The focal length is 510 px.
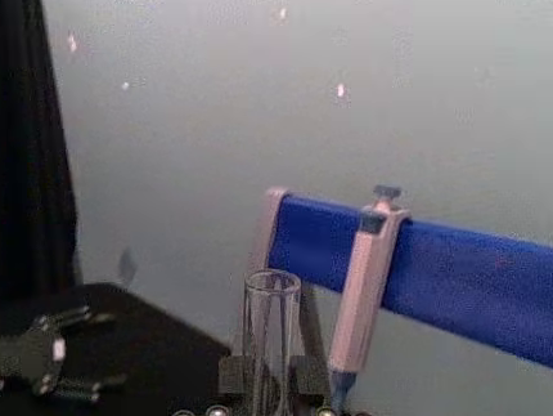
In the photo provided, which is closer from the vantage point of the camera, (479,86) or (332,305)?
(479,86)

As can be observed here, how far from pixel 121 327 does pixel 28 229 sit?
377 mm

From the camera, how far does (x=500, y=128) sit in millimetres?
419

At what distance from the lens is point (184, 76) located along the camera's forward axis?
2.302ft

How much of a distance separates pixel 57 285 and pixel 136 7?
613 millimetres

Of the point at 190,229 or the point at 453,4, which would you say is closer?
the point at 453,4

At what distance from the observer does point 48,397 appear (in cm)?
42.3

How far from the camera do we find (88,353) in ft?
2.321

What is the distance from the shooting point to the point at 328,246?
418mm

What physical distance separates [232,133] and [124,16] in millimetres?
304

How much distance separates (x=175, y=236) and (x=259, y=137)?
0.838 ft

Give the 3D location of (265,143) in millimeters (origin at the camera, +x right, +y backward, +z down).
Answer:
(-14, -614, -78)

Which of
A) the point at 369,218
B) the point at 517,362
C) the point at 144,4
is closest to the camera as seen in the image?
the point at 369,218

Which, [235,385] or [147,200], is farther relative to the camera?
[147,200]

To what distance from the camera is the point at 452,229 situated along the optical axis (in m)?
0.352

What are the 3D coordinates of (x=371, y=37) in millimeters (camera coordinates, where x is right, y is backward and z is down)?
(89, -487, -161)

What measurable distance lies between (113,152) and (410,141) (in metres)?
0.582

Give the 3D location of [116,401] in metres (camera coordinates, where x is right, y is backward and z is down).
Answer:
(-0.194, -0.598, 0.233)

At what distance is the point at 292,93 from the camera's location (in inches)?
22.40

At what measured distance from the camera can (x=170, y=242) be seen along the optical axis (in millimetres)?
806

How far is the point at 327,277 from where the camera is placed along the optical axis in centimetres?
41.7

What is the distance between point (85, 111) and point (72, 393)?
639 millimetres

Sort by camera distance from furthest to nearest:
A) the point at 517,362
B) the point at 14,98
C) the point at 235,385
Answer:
the point at 14,98
the point at 517,362
the point at 235,385
